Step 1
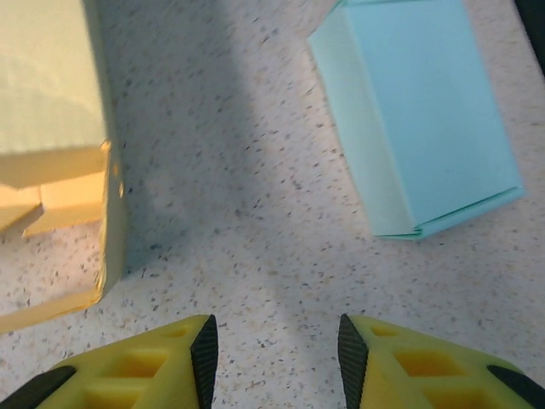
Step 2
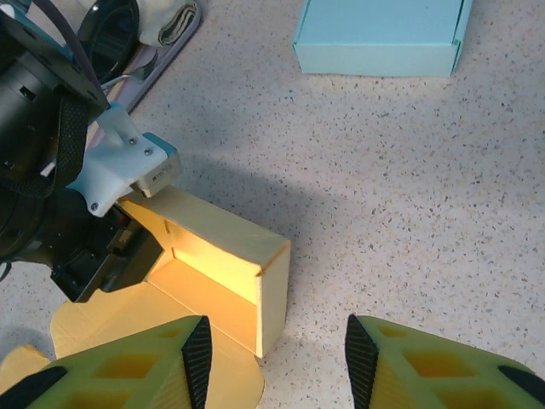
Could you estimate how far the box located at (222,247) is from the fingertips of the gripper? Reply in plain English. The gap is 14.6 centimetres.
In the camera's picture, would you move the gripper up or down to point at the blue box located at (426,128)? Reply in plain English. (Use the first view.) Should be up.
